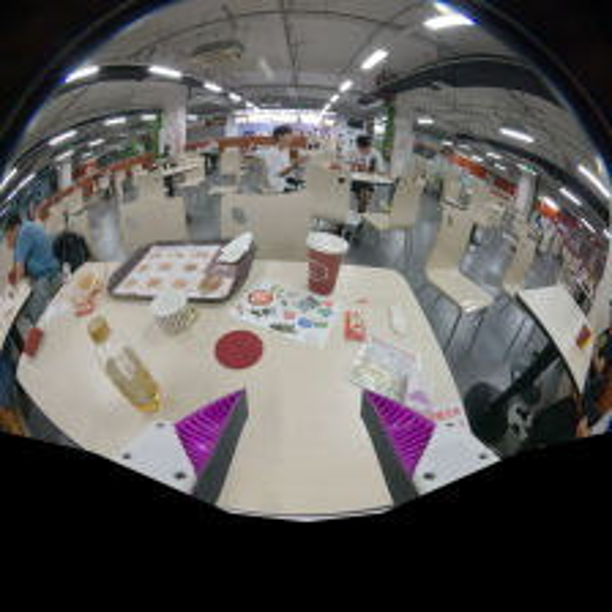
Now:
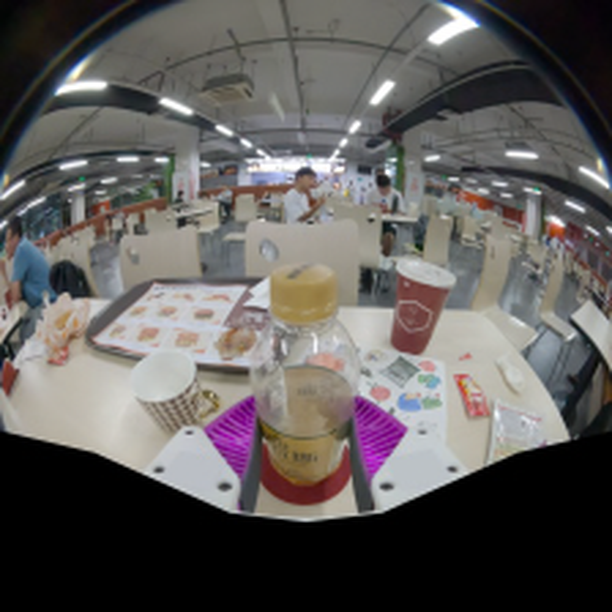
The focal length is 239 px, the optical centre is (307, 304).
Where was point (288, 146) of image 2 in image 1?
[278, 99]
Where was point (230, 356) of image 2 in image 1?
[206, 292]
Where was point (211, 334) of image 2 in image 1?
[195, 280]
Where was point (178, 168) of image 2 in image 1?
[165, 123]
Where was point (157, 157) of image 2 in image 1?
[144, 115]
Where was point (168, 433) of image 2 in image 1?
[169, 335]
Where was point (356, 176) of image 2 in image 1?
[346, 129]
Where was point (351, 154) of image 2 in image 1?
[342, 108]
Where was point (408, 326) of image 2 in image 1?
[314, 276]
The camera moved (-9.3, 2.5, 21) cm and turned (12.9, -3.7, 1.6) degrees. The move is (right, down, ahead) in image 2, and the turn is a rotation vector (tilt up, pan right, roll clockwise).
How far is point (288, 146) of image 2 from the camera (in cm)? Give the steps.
In image 1: (278, 99)
Lens distortion: too large to triangulate
Estimated depth ≈ 629.5 cm
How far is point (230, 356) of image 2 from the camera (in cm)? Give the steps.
In image 1: (206, 292)
Lens distortion: too large to triangulate
Estimated depth ≈ 31.0 cm
